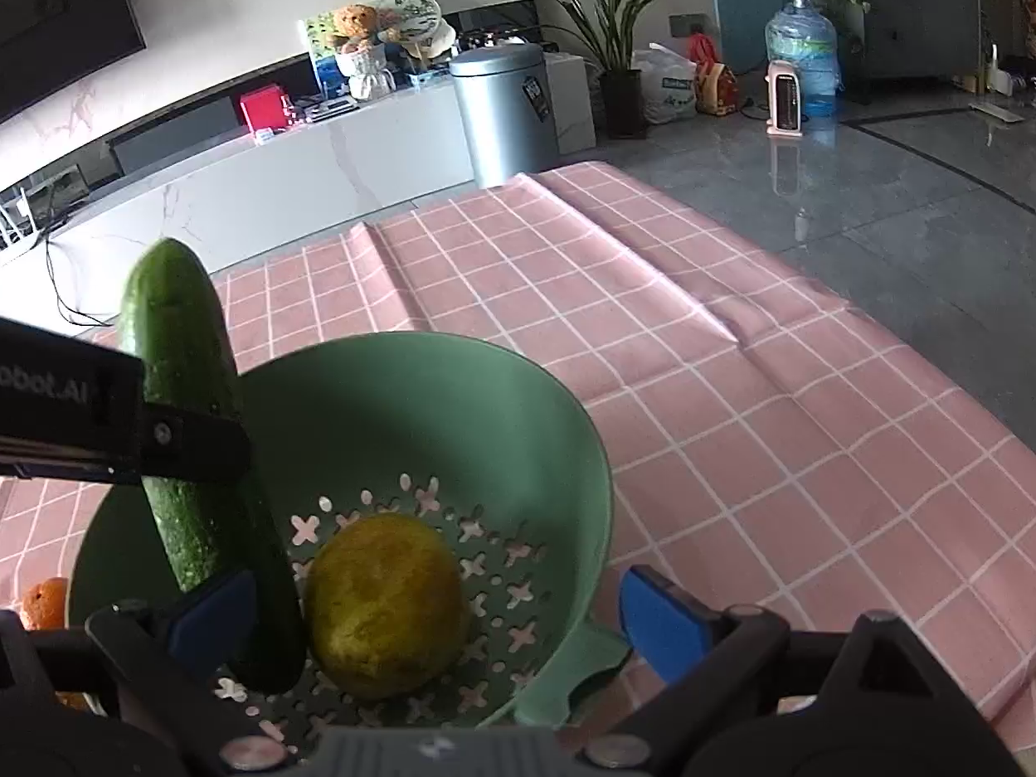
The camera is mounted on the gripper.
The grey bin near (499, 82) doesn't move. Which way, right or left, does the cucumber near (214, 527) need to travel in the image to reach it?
Right.

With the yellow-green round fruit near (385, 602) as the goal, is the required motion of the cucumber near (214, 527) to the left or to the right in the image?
Right.

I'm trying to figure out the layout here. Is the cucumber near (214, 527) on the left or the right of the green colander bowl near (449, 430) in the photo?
Left.

